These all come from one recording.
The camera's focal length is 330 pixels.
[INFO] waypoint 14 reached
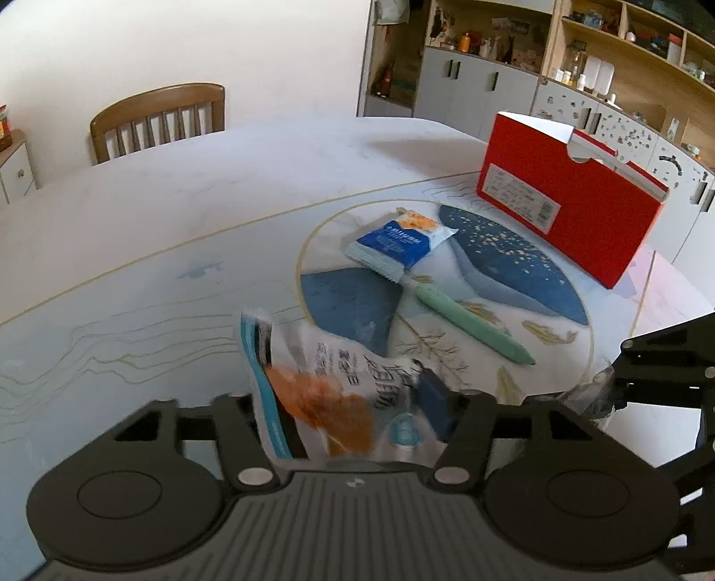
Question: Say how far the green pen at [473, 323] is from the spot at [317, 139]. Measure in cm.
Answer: 38 centimetres.

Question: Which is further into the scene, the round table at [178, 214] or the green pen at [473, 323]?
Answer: The round table.

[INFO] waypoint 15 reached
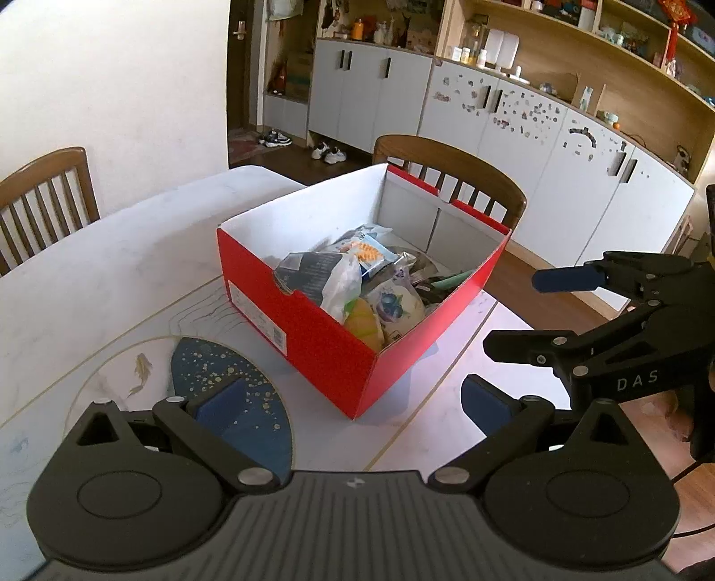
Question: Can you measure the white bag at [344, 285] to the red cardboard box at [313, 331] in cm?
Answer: 6 centimetres.

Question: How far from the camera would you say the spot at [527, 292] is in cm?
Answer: 166 centimetres.

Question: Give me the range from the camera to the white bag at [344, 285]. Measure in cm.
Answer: 31 centimetres.

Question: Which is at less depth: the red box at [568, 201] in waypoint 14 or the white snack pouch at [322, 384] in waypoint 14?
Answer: The white snack pouch.

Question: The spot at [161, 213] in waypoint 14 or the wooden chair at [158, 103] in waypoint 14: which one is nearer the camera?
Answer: The spot at [161, 213] in waypoint 14.

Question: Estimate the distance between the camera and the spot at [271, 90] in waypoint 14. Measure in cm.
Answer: 101 centimetres.

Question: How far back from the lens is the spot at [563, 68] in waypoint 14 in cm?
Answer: 148 centimetres.

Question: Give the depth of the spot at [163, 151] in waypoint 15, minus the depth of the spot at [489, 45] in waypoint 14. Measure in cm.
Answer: -85 centimetres.

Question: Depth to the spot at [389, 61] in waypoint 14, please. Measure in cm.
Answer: 248 centimetres.

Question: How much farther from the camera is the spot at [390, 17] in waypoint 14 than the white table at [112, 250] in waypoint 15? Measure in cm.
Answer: 175 centimetres.

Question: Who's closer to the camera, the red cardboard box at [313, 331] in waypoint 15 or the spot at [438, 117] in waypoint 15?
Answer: The red cardboard box at [313, 331] in waypoint 15.

